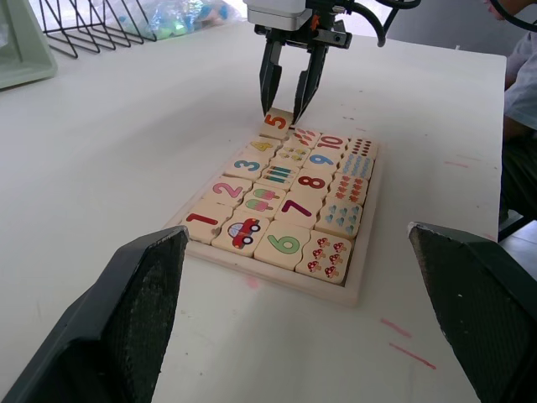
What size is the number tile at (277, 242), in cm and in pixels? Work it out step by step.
Actual span: about 2.5 cm
Opposite edges: (263, 238), (301, 250)
Apparent span = sqrt((301 - 263)^2 + (250 - 238)^2) = 40 px
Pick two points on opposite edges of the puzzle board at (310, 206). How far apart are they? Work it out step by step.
Actual span: about 12.4 cm
Opposite edges: (215, 175), (371, 226)
Apparent span = sqrt((371 - 215)^2 + (226 - 175)^2) = 164 px
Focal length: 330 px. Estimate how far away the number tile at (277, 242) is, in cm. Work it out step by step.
Distance from the camera = focal length * actual span / apparent span = 330 * 2.5 / 40 = 20.6 cm
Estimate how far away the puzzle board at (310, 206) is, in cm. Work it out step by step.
Distance from the camera = focal length * actual span / apparent span = 330 * 12.4 / 164 = 25.0 cm
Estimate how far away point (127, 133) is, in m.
0.32
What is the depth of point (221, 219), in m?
0.22
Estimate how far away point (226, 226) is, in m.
0.22
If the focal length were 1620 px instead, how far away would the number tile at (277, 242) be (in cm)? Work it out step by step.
Distance from the camera = focal length * actual span / apparent span = 1620 * 2.5 / 40 = 101.2 cm
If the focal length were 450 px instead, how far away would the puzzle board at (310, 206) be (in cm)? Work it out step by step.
Distance from the camera = focal length * actual span / apparent span = 450 * 12.4 / 164 = 34.0 cm
